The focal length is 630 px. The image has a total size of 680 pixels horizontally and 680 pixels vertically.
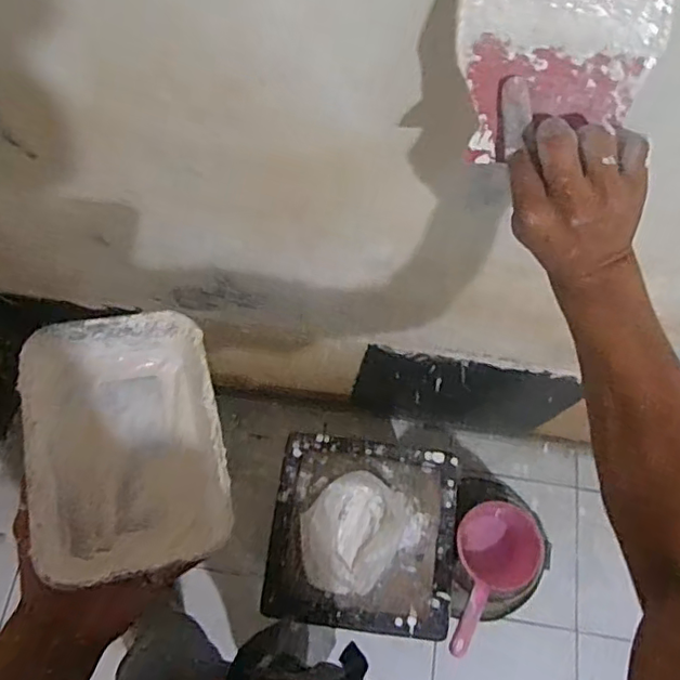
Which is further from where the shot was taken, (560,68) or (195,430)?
(195,430)

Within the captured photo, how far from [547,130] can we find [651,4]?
0.090m

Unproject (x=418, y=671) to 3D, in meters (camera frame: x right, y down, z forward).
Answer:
(0.159, 0.671, 1.289)

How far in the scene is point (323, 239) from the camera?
2.390ft

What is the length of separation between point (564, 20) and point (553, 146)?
0.076 meters

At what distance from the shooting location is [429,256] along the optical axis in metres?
0.730

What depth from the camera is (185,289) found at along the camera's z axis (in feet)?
2.917

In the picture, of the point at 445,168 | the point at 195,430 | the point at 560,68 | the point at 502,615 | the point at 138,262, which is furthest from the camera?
the point at 502,615

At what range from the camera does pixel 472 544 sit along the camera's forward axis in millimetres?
1117

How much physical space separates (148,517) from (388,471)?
0.657 meters

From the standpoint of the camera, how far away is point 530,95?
15.73 inches

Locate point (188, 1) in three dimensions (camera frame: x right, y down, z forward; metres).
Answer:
(-0.110, -0.246, 0.446)

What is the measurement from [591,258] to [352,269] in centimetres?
39.2

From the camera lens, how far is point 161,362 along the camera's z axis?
46.6 centimetres

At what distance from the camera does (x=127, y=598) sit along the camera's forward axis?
1.371 ft

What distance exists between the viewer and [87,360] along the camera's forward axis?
440 mm

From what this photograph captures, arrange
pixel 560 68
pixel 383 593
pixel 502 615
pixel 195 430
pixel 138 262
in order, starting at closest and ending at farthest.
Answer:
pixel 560 68, pixel 195 430, pixel 138 262, pixel 383 593, pixel 502 615

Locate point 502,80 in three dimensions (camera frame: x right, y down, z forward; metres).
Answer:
(0.104, -0.165, 0.394)

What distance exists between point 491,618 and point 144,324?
109.6 cm

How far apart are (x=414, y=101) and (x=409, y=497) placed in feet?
2.251

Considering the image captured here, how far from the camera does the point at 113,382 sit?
0.460m

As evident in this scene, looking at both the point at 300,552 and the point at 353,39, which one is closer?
the point at 353,39

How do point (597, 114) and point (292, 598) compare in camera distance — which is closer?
point (597, 114)
